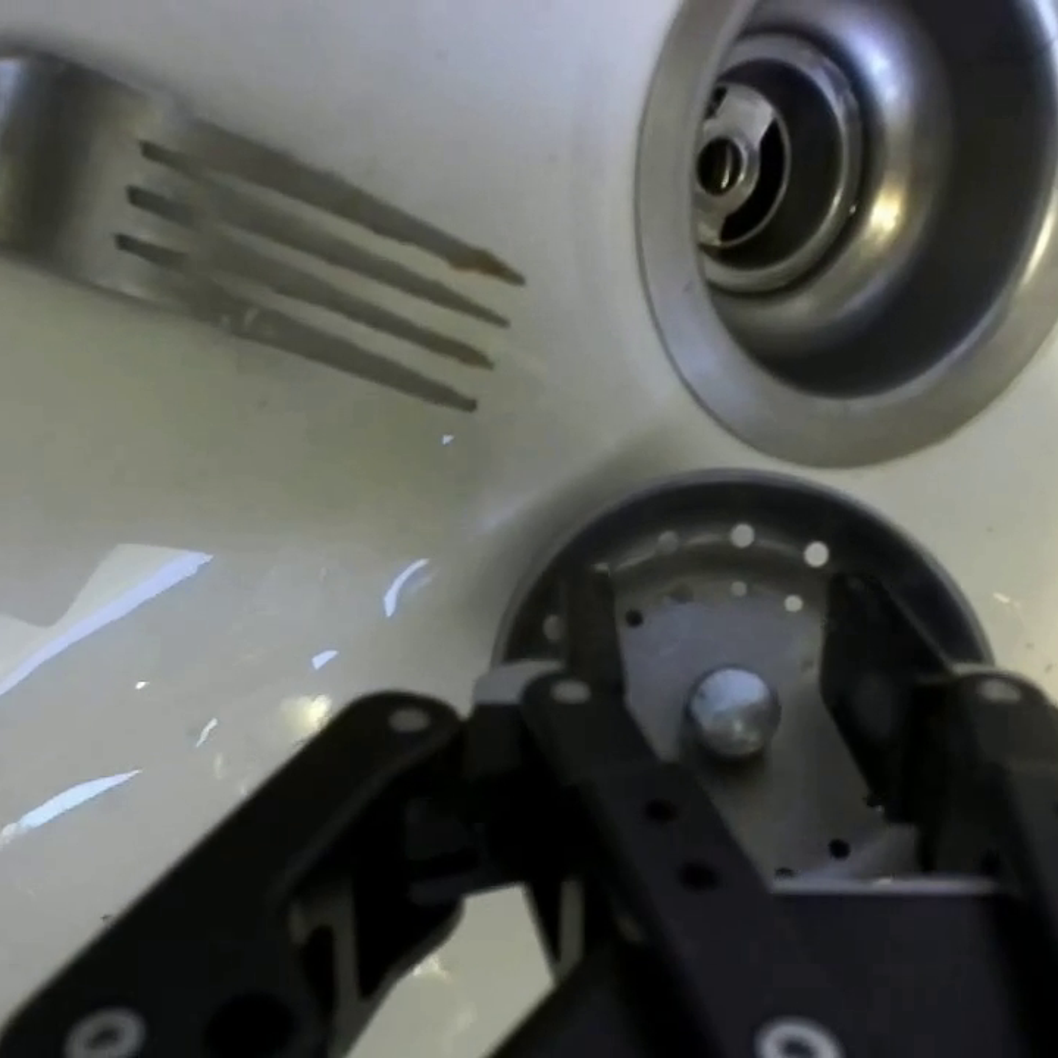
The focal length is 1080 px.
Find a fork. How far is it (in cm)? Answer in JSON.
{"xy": [74, 171], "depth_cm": 14.0}
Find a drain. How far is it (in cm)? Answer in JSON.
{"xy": [876, 134], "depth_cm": 21.6}
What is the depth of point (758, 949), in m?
0.077
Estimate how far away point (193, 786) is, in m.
0.181
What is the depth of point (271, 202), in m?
0.153
